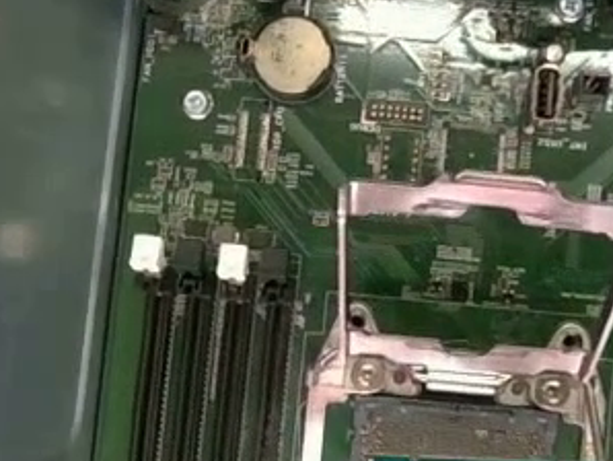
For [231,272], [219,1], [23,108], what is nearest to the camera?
[23,108]

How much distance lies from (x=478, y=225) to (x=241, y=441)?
0.081m

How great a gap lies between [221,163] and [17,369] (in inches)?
2.80

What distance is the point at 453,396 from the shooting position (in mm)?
200

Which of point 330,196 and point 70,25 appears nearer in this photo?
point 70,25

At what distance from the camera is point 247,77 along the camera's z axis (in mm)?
218

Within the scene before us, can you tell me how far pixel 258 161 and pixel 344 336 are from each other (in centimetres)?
5.1

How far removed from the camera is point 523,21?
0.210 m

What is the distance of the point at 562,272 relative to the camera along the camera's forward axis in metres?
0.205

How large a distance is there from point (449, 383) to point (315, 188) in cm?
6.0

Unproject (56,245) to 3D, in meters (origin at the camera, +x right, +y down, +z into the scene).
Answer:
(-0.054, 0.003, 0.191)

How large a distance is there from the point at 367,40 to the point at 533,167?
0.055m

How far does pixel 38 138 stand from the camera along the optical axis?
0.177m

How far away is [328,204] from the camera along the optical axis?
213mm

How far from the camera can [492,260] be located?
0.207 m

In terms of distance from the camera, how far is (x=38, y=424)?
0.190 m

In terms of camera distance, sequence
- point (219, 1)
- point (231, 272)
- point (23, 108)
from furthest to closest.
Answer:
point (219, 1) > point (231, 272) > point (23, 108)

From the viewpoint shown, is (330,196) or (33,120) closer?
(33,120)

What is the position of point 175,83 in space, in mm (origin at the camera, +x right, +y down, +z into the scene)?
(-33, -38, 220)

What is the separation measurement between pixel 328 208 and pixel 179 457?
7.3cm

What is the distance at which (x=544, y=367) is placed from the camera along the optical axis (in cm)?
19.8

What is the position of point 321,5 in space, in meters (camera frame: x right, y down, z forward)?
(0.005, -0.059, 0.217)

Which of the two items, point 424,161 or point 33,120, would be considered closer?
point 33,120
